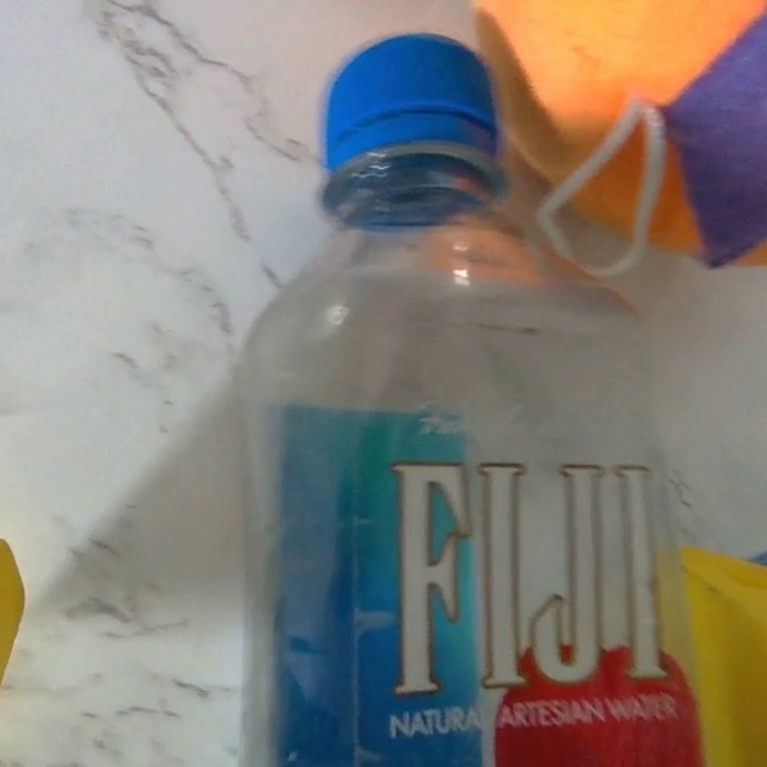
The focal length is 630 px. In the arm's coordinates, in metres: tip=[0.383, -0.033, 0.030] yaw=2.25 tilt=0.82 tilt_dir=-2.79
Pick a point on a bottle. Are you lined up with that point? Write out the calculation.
Bottle: at (468, 590)
Spot straight below the gripper: (325, 575)
Offset right in the image ≈ 0.006 m
Offset up in the image ≈ 0.001 m
Image right, in the arm's axes = (cos(yaw), sin(yaw)) = (cos(2.25), sin(2.25)) = (-0.628, 0.778)
Image up, in the arm's axes = (-sin(yaw), cos(yaw)) = (-0.778, -0.628)
Move = offset right × image right + offset up × image up = 0.006 × (-0.628, 0.778) + 0.001 × (-0.778, -0.628) = (-0.005, 0.004) m
New position = tip + move = (0.383, -0.033) + (-0.005, 0.004) = (0.378, -0.029) m
Distance to move = √((-0.005)² + 0.004²) = 0.006 m
Lined up (within 0.02 m)? 0.006 < 0.02, so yes
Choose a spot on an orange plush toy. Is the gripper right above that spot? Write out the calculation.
Orange plush toy: at (734, 72)
Spot straight below the gripper: (325, 575)
Offset right in the image ≈ 0.039 m
Offset up in the image ≈ 0.065 m
Image right, in the arm's axes = (cos(yaw), sin(yaw)) = (cos(2.25), sin(2.25)) = (-0.628, 0.778)
Image up, in the arm's axes = (-sin(yaw), cos(yaw)) = (-0.778, -0.628)
Move = offset right × image right + offset up × image up = 0.039 × (-0.628, 0.778) + 0.065 × (-0.778, -0.628) = (-0.075, -0.010) m
New position = tip + move = (0.383, -0.033) + (-0.075, -0.010) = (0.308, -0.043) m
Distance to move = √((-0.075)² + (-0.010)²) = 0.076 m
Lined up (within 0.02 m)? 0.076 ≥ 0.02, so no
